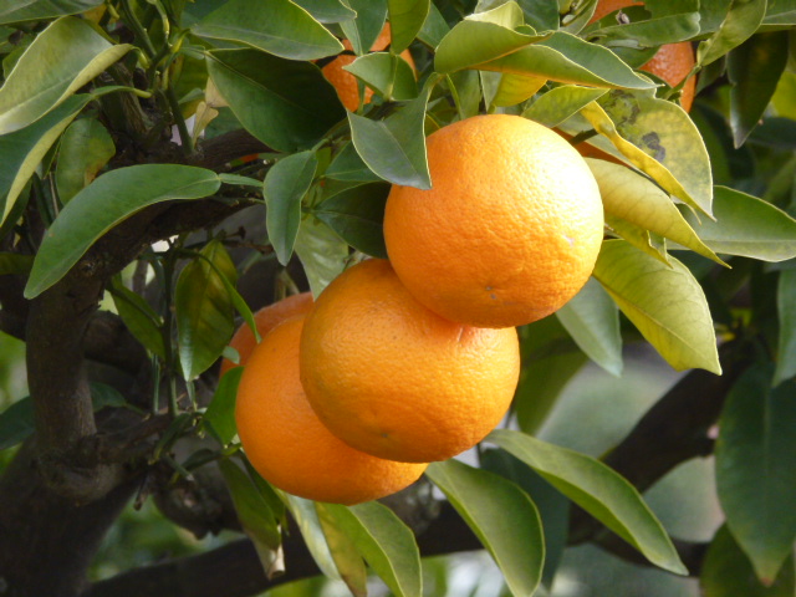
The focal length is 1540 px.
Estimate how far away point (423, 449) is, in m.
0.48
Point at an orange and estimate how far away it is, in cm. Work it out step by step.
Pixel: (403, 371)
Endpoints: (306, 321), (500, 418)
Apparent size = √((500 - 306)² + (418 - 321)²) = 217 px
True size ≈ 6.7 cm
Depth = focal length · true size / apparent size = 1540 · 6.7 / 217 = 47.5 cm
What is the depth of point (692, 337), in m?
0.49
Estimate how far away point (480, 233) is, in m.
0.44
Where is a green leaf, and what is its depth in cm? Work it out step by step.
Pixel: (596, 494)
Endpoints: (499, 429), (685, 569)
Apparent size = √((685 - 499)² + (569 - 429)²) = 233 px
True size ≈ 9.3 cm
Depth = focal length · true size / apparent size = 1540 · 9.3 / 233 = 61.5 cm
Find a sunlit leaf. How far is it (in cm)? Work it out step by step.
Pixel: (661, 305)
Endpoints: (603, 243), (720, 372)
Apparent size = √((720 - 603)² + (372 - 243)²) = 174 px
True size ≈ 5.7 cm
Depth = focal length · true size / apparent size = 1540 · 5.7 / 174 = 50.4 cm
